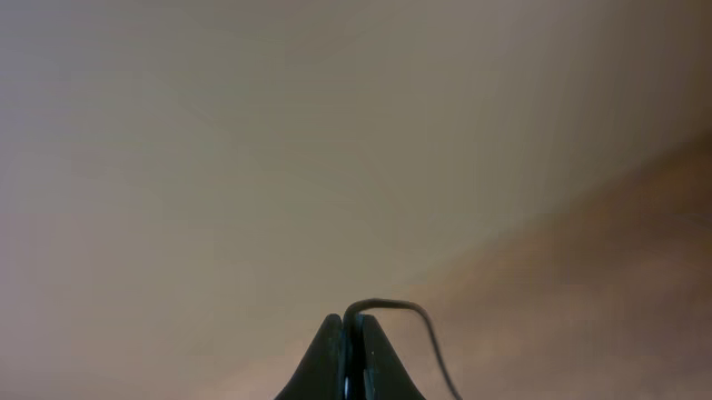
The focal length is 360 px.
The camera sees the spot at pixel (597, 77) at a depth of forty-nine centimetres.
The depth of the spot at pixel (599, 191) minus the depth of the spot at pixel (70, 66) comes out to twenty-five centimetres.
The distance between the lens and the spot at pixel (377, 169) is fifty-one centimetres.
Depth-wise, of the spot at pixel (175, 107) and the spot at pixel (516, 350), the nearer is the spot at pixel (175, 107).
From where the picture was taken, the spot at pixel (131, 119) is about forty-one centimetres away.
